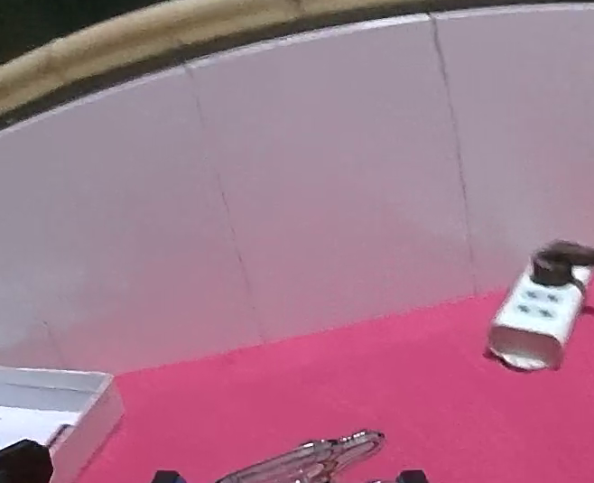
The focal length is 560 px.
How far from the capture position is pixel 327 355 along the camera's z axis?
17.55 inches

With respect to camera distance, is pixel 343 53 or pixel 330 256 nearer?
pixel 343 53

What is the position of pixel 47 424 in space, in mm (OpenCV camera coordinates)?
(-219, 153, 430)

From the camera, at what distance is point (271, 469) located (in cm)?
10.7

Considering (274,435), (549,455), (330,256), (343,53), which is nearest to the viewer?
(549,455)

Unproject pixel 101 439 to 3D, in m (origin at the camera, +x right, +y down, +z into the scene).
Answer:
(-0.151, 0.148, 0.389)

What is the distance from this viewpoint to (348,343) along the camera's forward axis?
45.5 centimetres

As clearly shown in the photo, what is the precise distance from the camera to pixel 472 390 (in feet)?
1.173

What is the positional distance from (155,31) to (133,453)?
0.343 m

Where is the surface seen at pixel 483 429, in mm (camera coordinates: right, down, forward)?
(118, 114, 320)

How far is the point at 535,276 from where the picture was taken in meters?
0.414

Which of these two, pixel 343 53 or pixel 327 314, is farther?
pixel 327 314

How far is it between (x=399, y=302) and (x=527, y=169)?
0.539 feet

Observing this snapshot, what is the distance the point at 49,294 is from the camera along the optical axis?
18.57 inches

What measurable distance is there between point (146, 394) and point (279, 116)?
0.845 ft

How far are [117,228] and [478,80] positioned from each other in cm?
32.3

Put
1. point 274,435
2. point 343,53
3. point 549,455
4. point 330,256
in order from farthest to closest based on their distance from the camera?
point 330,256 > point 343,53 > point 274,435 > point 549,455

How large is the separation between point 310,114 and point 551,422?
286 mm

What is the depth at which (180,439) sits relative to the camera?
15.09 inches

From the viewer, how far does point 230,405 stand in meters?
0.411

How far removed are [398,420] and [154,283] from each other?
0.241 meters

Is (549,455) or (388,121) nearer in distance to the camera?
(549,455)

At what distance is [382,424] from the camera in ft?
1.143
